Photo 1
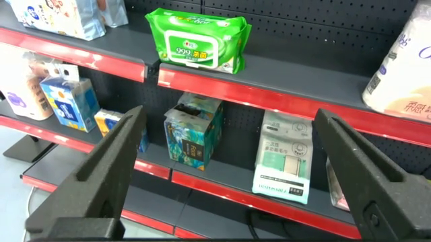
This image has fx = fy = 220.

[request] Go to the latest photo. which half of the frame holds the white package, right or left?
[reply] right
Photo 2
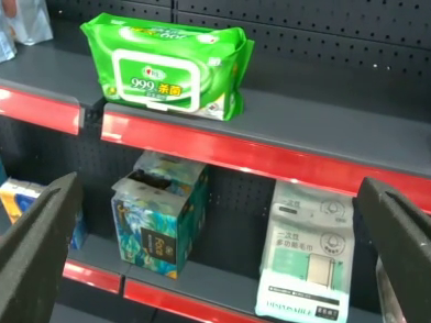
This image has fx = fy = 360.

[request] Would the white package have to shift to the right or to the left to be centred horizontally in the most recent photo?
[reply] right
